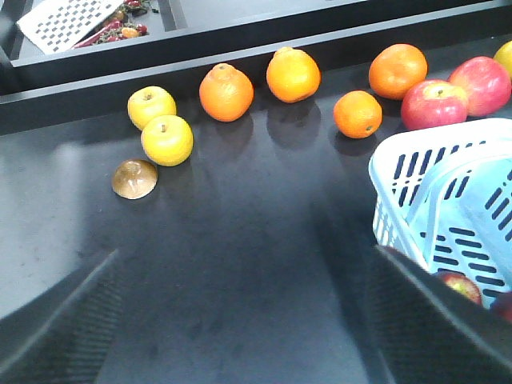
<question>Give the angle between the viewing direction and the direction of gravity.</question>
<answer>~37 deg</answer>
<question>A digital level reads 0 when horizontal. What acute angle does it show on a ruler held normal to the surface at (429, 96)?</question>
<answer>~73 deg</answer>
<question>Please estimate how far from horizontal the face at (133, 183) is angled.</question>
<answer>~30 deg</answer>
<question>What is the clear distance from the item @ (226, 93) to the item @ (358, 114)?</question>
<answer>~0.140 meters</answer>
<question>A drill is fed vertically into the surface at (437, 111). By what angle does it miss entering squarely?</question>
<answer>~41 deg</answer>
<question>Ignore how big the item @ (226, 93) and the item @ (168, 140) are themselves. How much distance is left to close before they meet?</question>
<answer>~0.057 meters</answer>
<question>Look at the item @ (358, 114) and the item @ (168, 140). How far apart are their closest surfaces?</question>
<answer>~0.230 meters</answer>
